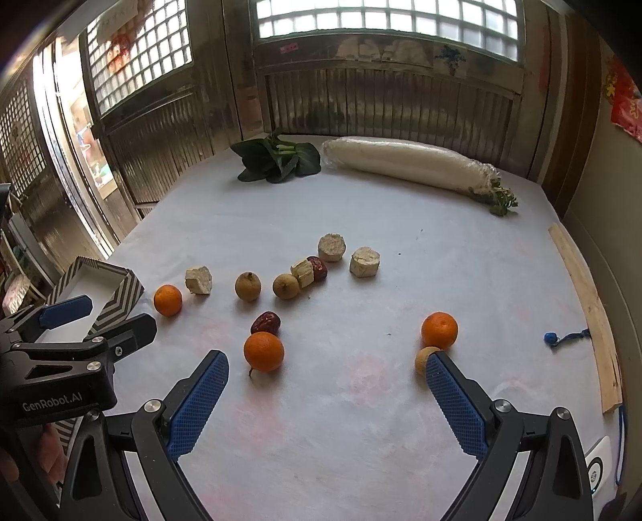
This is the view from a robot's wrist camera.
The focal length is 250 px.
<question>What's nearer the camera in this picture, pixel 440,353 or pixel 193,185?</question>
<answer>pixel 440,353</answer>
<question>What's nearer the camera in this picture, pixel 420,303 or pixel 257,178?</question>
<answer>pixel 420,303</answer>
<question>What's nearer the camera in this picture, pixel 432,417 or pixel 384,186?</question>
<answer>pixel 432,417</answer>
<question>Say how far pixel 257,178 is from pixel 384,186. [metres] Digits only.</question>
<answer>0.230</answer>
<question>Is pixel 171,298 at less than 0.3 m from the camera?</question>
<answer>Yes.</answer>
